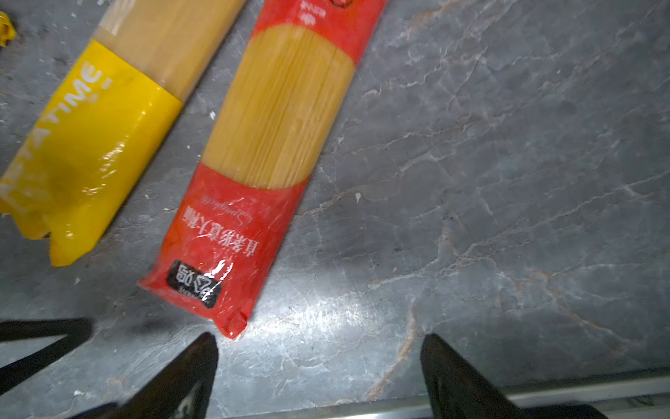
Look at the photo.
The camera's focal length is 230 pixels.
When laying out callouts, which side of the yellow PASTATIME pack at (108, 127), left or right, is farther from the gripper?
Left
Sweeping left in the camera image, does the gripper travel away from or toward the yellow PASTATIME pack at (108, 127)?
Toward
